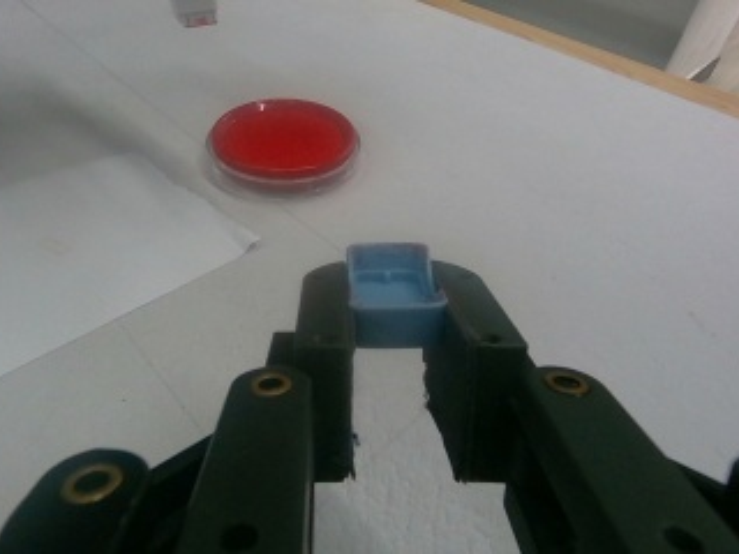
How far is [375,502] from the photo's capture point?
147 millimetres

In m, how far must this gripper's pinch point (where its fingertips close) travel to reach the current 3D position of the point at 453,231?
0.135

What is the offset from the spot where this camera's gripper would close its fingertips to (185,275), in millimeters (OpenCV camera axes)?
(-79, -7, 91)

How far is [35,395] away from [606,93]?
14.93 inches

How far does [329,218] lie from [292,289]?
0.163 ft

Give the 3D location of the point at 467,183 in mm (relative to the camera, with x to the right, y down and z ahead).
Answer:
(52, -49, 269)

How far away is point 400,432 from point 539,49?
359mm

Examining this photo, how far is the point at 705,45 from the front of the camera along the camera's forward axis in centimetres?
163.1

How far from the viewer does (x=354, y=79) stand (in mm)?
348

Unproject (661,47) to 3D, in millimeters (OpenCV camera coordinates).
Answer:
(866, -683, 1526)

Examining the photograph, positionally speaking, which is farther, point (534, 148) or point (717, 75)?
point (717, 75)

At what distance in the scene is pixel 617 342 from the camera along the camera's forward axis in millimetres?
200

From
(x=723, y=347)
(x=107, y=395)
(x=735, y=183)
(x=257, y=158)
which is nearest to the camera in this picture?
(x=107, y=395)

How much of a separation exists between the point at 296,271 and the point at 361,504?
99 millimetres

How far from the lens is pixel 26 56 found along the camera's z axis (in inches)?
13.08

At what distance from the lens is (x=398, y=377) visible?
0.179m

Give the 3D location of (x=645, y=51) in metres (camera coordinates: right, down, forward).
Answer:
(0.836, -0.684, 1.557)

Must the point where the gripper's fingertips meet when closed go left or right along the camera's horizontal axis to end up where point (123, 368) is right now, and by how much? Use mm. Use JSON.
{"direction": "left", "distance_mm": 89}

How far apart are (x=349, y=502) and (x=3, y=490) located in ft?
0.328

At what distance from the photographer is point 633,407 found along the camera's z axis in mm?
179

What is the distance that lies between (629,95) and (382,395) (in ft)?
1.006

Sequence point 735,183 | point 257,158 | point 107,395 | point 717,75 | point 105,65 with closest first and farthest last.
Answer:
point 107,395
point 257,158
point 735,183
point 105,65
point 717,75

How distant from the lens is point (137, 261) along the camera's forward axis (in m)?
0.207

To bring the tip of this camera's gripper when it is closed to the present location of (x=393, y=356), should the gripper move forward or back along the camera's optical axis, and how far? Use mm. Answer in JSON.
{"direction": "forward", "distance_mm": 72}

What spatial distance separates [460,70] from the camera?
1.216ft

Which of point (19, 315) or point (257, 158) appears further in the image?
point (257, 158)

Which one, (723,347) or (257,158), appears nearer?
(723,347)
